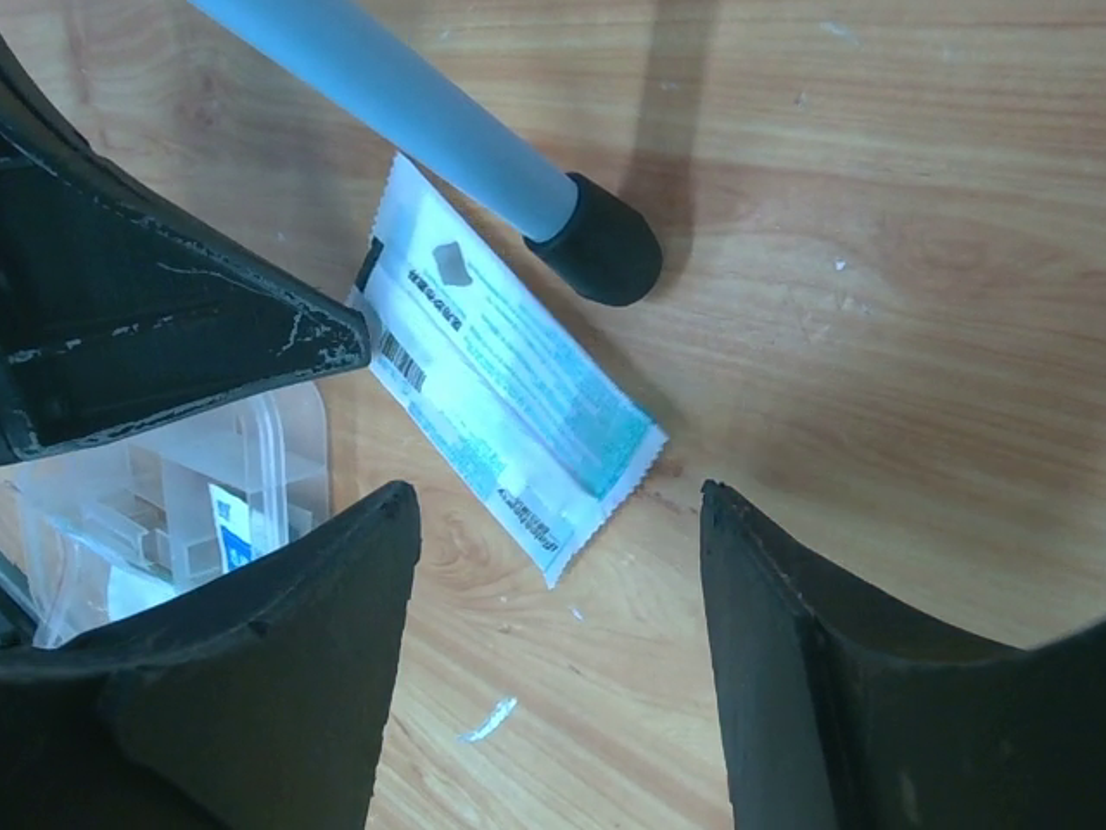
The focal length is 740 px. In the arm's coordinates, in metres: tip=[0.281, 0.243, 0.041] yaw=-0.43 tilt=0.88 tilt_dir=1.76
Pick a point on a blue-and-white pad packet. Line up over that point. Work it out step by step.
Blue-and-white pad packet: pixel (540, 431)
Going straight down, the gripper lands at: (618, 471)
Offset right in the picture ≈ -0.023 m
Offset up in the picture ≈ 0.006 m
Picture right, in the arm's axes = (cos(yaw), sin(yaw)) = (cos(-0.43), sin(-0.43)) = (0.909, -0.417)
Picture up, in the arm's axes = (-sin(yaw), cos(yaw)) = (0.417, 0.909)
Move = offset right * picture right + offset up * picture up = -0.023 * (0.909, -0.417) + 0.006 * (0.417, 0.909) = (-0.018, 0.015) m
New position = tip + move = (0.281, 0.243) + (-0.018, 0.015) = (0.263, 0.258) m
Length of the move = sqrt((-0.018)^2 + 0.015^2) = 0.023 m
Lined up already (within 0.02 m)? 0.023 >= 0.02, so no
